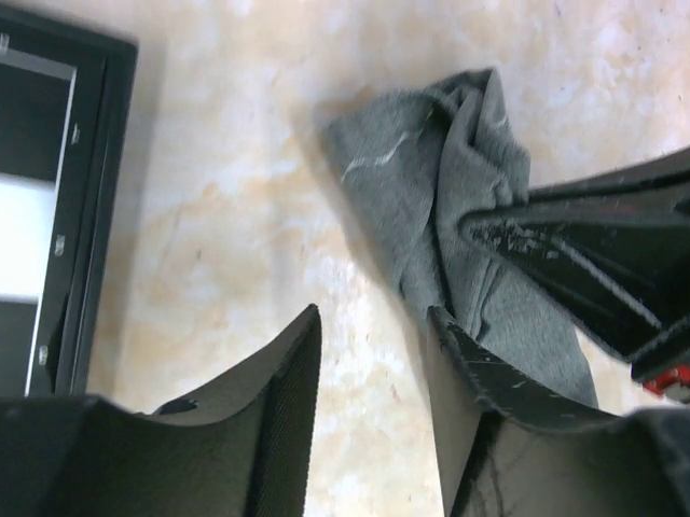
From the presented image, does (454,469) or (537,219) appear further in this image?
(537,219)

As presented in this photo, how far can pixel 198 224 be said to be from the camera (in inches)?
7.30

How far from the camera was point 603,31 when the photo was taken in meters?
0.249

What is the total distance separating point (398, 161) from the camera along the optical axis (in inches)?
7.12

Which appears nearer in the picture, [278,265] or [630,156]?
[278,265]

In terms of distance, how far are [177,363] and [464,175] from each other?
135 mm

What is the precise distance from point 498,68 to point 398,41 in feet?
0.186

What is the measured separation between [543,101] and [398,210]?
11.9 centimetres

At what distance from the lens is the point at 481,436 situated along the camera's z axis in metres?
0.067

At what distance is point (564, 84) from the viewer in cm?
24.4

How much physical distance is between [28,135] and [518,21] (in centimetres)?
21.6

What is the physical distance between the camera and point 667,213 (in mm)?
131

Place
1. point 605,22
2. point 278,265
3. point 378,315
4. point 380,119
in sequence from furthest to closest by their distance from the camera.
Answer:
point 605,22 → point 378,315 → point 278,265 → point 380,119

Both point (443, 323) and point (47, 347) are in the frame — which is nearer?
point (443, 323)

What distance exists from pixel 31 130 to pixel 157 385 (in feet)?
0.328

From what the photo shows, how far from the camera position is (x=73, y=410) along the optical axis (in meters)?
0.034

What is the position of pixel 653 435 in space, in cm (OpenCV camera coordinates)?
(2.2, 1.3, 3.1)

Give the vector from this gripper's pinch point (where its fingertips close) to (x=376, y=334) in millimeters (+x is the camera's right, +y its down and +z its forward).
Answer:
(6, 17, 72)

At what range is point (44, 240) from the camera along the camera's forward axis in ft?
0.490

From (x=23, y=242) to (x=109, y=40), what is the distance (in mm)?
68

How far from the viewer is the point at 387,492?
234mm

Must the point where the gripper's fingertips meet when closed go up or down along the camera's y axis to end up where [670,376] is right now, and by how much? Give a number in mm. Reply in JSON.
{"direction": "down", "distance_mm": 20}

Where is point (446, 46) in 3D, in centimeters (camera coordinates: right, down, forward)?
(4.8, -9.9, 21.5)

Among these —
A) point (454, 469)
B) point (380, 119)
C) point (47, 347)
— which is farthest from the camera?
point (380, 119)

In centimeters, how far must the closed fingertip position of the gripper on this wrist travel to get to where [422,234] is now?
5.5

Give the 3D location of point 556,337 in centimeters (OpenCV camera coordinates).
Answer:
(11.3, 4.2, 24.2)

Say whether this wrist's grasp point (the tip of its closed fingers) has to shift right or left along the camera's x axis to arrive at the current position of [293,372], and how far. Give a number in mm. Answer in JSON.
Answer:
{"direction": "left", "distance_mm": 20}
